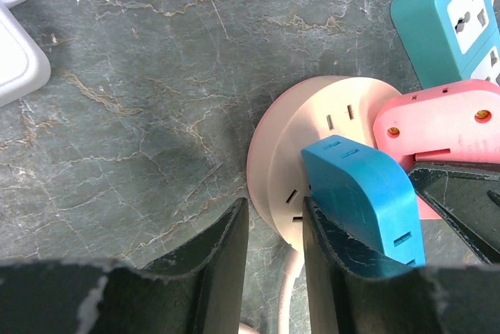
**Question:** Which side of centre, left or right, is the only one the blue plastic plug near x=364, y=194 is absent from?
**Answer:** Left.

**Question:** If you covered the half of the photo that does show the white power strip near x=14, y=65, which half would stay visible, left or right?
**Answer:** Right.

**Question:** From the camera's spot, on which side of the blue plastic plug should I tell someone to look for the white power strip, right or left?
**Answer:** Left.

**Question:** If the robot must leave behind whichever item appears nearer the top of the photo, which of the blue plastic plug or the white power strip does it take?
**Answer:** The blue plastic plug.

**Question:** Cropping away the upper part of the picture bit by bit, which of the blue plastic plug or the white power strip is the last to remain?
**Answer:** The blue plastic plug.

